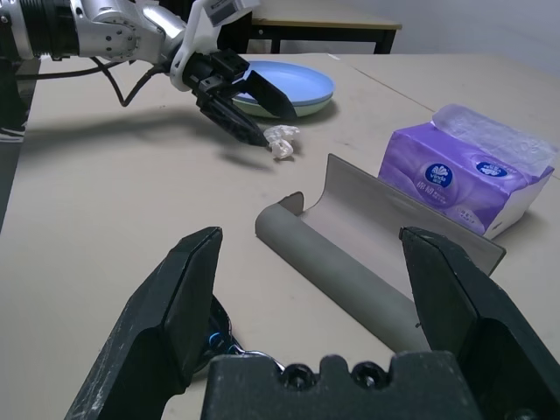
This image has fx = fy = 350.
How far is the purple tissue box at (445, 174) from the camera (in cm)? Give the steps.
Physical span ≈ 13.7 cm
Edges: (385, 153), (529, 205)
Span in the image = sqrt((529 - 385)^2 + (205 - 153)^2) = 153 px
Distance = focal length * physical span / span in the image = 350 * 13.7 / 153 = 31.3 cm
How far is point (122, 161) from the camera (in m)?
0.34
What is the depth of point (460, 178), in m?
0.29
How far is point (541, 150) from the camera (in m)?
0.28
